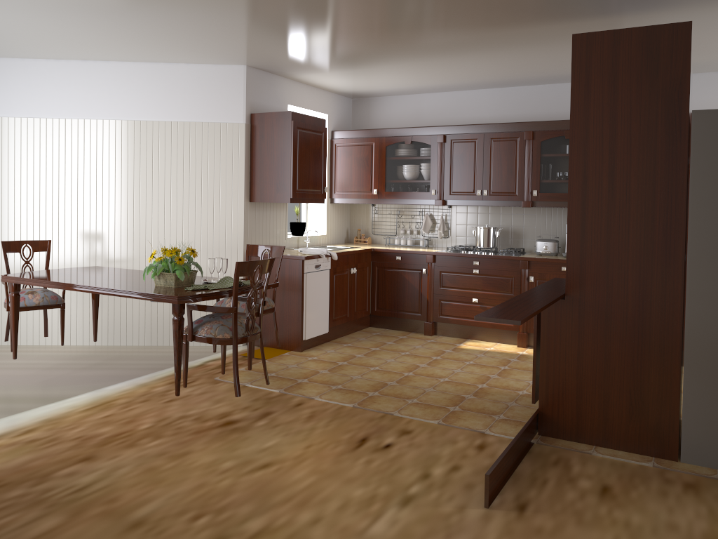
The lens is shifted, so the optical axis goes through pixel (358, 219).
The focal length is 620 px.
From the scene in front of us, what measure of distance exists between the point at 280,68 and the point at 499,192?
230 cm

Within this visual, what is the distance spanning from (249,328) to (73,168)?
277 cm

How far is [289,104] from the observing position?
5978 millimetres

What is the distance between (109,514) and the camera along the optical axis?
251cm

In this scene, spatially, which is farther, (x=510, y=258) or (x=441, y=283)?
(x=441, y=283)

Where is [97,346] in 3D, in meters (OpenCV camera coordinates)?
(-2.26, 1.09, 5.34)

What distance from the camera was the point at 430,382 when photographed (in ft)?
14.5

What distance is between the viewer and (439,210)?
6546 mm

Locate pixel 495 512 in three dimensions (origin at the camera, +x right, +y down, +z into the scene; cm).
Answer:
(57, 122, 258)

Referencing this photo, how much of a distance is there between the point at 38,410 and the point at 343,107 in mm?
4320

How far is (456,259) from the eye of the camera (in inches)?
231

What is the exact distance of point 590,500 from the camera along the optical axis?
8.87 feet

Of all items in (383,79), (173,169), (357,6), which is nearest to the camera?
(357,6)

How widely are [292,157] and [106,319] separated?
214cm

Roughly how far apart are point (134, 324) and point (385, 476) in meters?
3.25

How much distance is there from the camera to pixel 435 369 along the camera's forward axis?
4.75 meters

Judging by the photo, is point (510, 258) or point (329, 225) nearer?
point (510, 258)

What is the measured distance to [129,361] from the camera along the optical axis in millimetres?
4857

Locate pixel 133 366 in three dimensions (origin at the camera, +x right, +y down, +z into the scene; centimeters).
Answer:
(-172, 112, 473)

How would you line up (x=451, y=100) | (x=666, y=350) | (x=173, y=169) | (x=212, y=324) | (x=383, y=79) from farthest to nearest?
(x=451, y=100)
(x=383, y=79)
(x=173, y=169)
(x=212, y=324)
(x=666, y=350)

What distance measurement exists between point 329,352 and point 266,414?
1.54 meters

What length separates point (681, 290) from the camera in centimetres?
308
